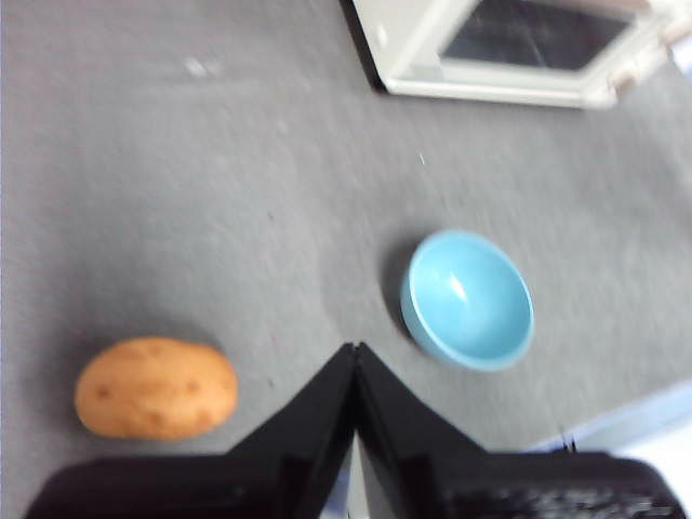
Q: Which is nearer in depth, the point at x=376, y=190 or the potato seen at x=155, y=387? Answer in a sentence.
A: Checking the point at x=376, y=190 against the potato seen at x=155, y=387, the one with less depth is the potato seen at x=155, y=387.
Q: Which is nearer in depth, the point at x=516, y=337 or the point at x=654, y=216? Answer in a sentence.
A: Checking the point at x=516, y=337 against the point at x=654, y=216, the one with less depth is the point at x=516, y=337.
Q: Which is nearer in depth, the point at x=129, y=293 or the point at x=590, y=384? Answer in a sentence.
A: Checking the point at x=129, y=293 against the point at x=590, y=384, the one with less depth is the point at x=129, y=293.
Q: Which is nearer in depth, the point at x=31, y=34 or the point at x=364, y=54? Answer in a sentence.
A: Checking the point at x=31, y=34 against the point at x=364, y=54, the one with less depth is the point at x=31, y=34.
